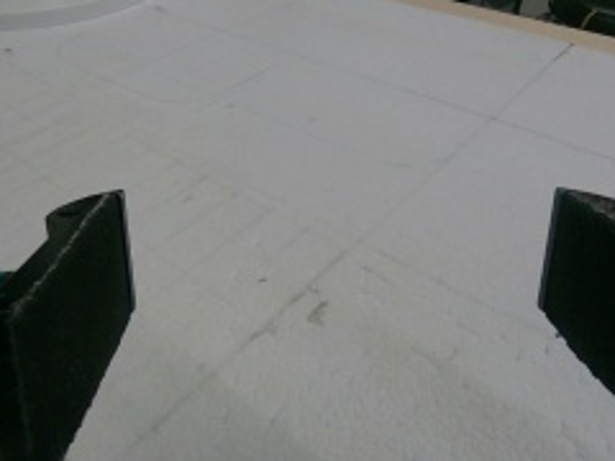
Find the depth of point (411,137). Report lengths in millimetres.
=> That's 281 millimetres.
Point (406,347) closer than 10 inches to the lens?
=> Yes.
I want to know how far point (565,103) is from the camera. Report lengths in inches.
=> Point (565,103) sits about 12.1 inches away.
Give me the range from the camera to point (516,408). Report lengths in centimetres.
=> Somewhere near 16.7 centimetres.
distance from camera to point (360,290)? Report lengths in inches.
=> Roughly 7.9 inches.
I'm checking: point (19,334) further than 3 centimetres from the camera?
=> Yes.
